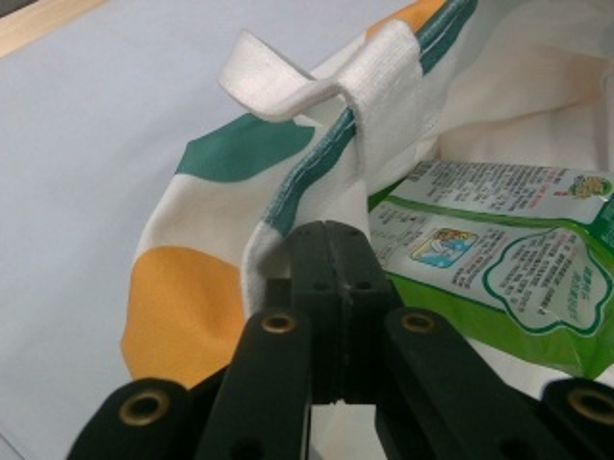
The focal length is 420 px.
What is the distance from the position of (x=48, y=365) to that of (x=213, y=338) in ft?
0.33

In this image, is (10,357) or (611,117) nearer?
(10,357)

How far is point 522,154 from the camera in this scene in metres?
0.28

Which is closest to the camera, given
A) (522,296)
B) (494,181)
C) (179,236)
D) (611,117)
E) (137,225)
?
(522,296)

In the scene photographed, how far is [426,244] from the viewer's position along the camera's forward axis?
0.19m

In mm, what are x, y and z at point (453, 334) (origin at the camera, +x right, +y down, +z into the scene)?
(24, 18, 71)

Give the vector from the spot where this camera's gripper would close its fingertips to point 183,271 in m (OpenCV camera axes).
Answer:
(-0.056, 0.010, 0.060)

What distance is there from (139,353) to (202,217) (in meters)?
0.07

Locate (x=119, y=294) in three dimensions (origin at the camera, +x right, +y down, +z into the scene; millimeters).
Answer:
(-100, 34, 216)

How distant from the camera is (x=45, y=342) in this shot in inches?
7.80

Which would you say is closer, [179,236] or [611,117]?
[179,236]

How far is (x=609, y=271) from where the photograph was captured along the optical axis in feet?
0.53

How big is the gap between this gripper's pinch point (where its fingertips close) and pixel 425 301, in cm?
8.0

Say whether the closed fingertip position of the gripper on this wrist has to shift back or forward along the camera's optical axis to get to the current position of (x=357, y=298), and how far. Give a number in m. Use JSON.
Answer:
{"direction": "back", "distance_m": 0.033}

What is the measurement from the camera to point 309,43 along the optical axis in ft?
1.10

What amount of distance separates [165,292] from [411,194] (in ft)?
0.46

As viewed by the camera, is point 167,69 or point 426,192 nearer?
point 426,192

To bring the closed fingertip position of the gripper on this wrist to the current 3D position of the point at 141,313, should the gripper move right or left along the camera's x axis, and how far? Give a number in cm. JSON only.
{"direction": "left", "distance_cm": 7.0}

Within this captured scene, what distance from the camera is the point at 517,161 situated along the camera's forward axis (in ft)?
0.91

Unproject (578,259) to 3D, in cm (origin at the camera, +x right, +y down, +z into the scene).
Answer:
(10.2, 1.1, 16.2)

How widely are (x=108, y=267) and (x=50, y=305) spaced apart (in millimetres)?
34

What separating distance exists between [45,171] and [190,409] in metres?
0.24

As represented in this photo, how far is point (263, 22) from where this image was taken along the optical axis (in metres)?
0.34

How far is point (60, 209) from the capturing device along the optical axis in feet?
0.77

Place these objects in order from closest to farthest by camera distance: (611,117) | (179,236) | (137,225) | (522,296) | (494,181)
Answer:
(522,296) < (179,236) < (494,181) < (137,225) < (611,117)

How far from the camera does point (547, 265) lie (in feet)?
0.52
